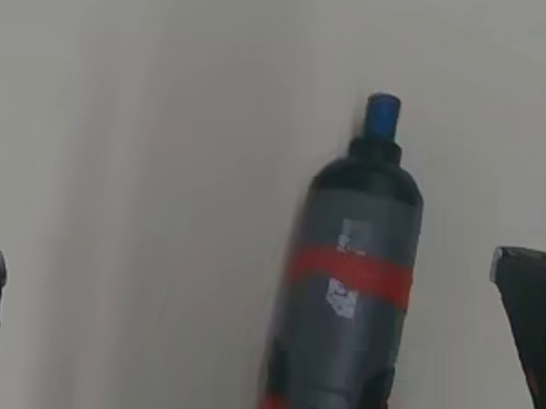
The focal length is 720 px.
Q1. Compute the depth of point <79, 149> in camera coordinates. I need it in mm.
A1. 249 millimeters

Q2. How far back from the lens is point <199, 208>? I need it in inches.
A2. 9.4 inches

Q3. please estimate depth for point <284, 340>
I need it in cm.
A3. 19.5 centimeters

